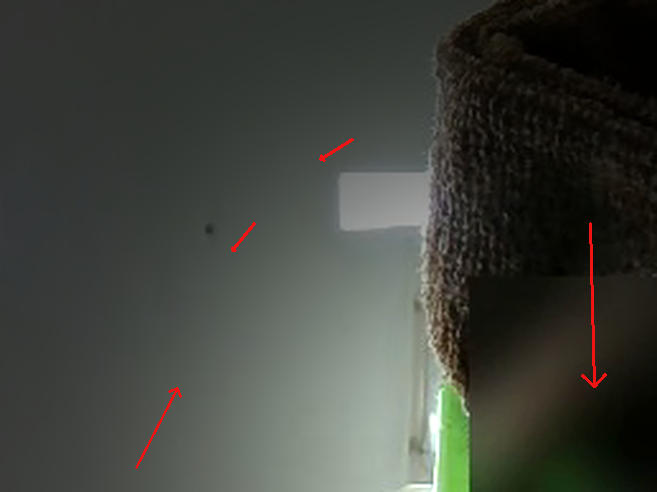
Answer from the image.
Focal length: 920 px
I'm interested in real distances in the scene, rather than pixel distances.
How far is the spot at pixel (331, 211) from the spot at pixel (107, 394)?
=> 0.92 metres
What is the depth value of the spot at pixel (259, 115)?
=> 2.37 metres
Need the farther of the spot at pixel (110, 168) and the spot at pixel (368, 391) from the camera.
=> the spot at pixel (368, 391)
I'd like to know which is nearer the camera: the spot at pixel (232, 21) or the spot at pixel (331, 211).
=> the spot at pixel (232, 21)
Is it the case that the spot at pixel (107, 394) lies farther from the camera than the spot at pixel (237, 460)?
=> no
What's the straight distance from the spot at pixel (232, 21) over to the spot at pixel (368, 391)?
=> 1.22 metres
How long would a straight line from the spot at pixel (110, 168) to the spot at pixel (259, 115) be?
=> 0.52 metres
